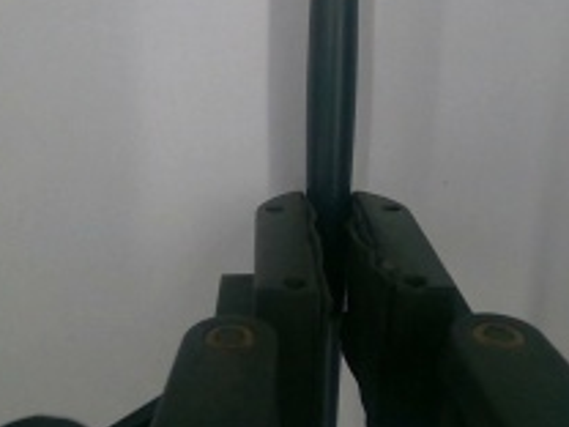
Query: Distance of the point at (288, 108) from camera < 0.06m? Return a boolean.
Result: False
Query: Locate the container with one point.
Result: No container in view.
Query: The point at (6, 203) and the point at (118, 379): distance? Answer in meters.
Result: About 0.043m.
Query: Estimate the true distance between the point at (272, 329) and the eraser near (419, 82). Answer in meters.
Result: Not in this picture.
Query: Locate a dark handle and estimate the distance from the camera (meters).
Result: (332, 80), 0.085m
